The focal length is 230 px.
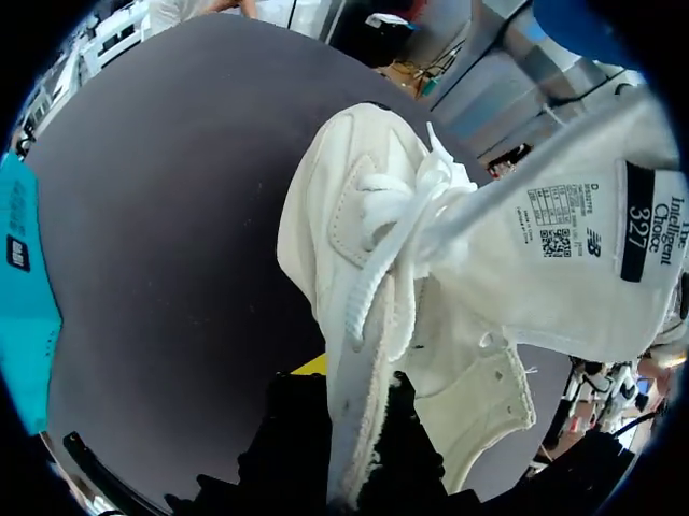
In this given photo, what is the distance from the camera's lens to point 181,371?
15.5 cm

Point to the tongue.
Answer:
[560,270]

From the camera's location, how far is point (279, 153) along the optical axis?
230 mm

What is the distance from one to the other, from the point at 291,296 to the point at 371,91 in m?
0.35

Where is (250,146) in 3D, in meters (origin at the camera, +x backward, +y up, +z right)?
(-0.221, 0.134, -0.105)

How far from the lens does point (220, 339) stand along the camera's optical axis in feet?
0.57

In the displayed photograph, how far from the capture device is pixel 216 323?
17.8cm

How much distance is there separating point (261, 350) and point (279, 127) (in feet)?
0.83

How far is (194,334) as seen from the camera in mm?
168

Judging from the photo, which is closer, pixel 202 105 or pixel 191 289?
pixel 191 289

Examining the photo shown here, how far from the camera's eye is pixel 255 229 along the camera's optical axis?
8.11 inches

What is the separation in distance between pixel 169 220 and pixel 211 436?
0.22 metres

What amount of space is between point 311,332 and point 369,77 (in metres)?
0.43

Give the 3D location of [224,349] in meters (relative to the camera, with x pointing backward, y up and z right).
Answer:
(-0.174, -0.078, -0.106)

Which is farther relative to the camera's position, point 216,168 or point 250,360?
point 216,168

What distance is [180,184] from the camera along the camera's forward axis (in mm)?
189

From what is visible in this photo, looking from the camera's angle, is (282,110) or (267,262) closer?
(267,262)

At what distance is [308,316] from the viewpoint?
0.20 m
